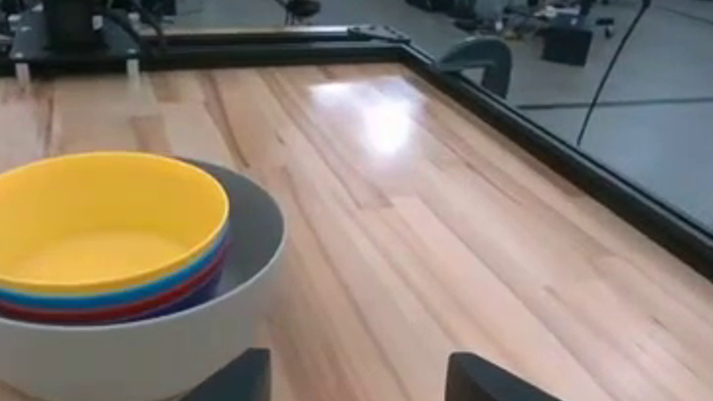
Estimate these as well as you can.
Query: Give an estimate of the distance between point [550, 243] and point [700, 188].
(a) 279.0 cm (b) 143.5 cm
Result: (a)
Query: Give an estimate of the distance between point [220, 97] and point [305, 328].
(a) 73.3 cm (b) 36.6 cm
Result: (b)
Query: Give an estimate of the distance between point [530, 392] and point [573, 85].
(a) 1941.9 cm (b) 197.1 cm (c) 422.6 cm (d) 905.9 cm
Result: (c)
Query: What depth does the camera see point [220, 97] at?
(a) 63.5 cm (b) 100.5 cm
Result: (a)
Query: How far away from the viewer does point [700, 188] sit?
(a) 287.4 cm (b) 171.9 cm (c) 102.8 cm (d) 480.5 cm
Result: (a)
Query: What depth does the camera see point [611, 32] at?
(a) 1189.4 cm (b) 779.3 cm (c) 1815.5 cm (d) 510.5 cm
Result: (d)
